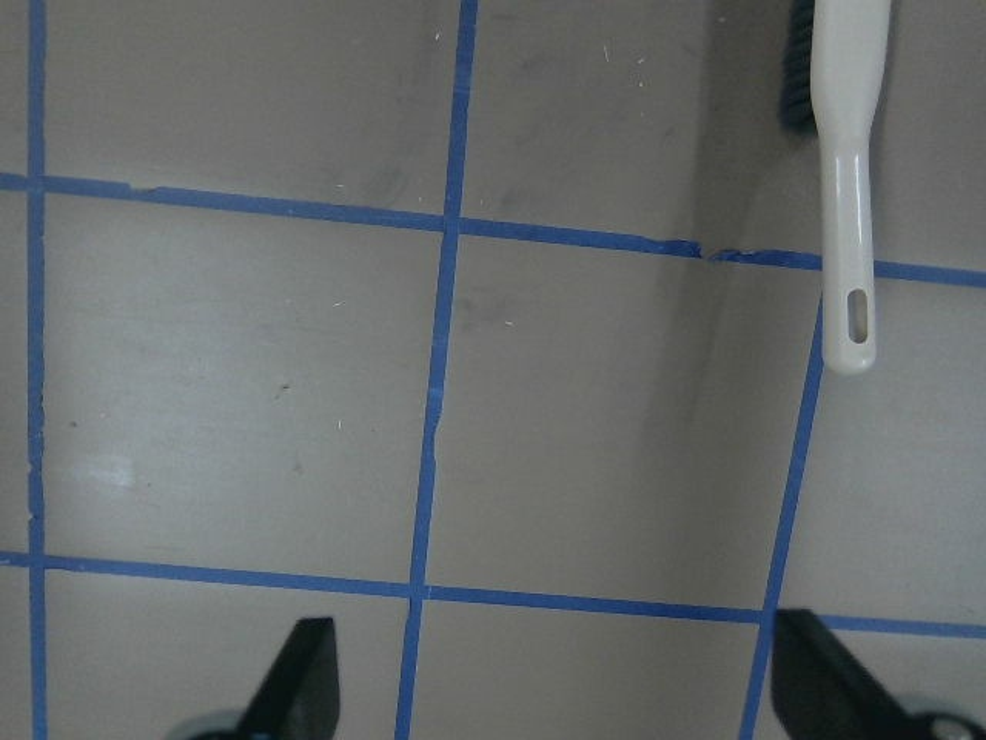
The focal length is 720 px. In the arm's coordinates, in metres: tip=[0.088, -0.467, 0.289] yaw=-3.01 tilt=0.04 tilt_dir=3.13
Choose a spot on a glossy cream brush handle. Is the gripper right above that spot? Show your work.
Glossy cream brush handle: at (851, 26)
Going straight down, the gripper lands at: (498, 413)
Gap right in the image ≈ 0.184 m
Gap up in the image ≈ 0.206 m
Image right, in the arm's axes = (cos(yaw), sin(yaw)) = (cos(-3.01), sin(-3.01)) = (-0.991, -0.131)
Image up, in the arm's axes = (-sin(yaw), cos(yaw)) = (0.131, -0.991)
Move = gap right × image right + gap up × image up = 0.184 × (-0.991, -0.131) + 0.206 × (0.131, -0.991) = (-0.155, -0.228) m
New position = tip + move = (0.088, -0.467) + (-0.155, -0.228) = (-0.067, -0.695) m
Distance to move = √((-0.155)² + (-0.228)²) = 0.276 m
Lined up (within 0.02 m)? 0.276 ≥ 0.02, so no
